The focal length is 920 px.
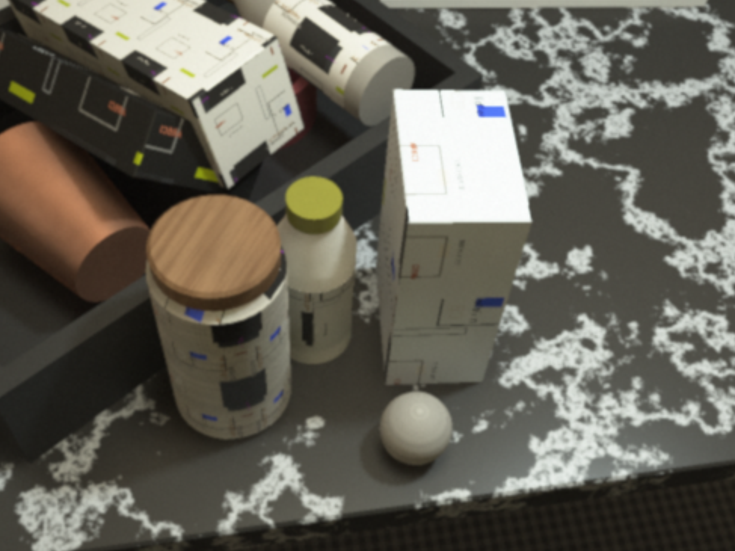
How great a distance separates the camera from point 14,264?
61.6cm

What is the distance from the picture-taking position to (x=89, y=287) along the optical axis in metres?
0.57

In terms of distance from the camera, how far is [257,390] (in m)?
0.51

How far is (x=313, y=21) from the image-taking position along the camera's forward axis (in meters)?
0.63

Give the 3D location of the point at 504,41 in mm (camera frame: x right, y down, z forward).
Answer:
(118, -200, 786)

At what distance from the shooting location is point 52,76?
576 mm

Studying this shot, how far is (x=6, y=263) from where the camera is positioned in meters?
0.62

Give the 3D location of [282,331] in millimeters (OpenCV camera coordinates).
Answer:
(-45, 30, 493)

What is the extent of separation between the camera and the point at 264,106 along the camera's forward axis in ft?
1.84

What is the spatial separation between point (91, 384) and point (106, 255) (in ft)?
0.26

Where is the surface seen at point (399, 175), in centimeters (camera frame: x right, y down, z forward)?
(1.7, -5.2, 48.5)

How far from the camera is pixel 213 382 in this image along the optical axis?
0.49m

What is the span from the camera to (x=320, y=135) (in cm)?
70.3
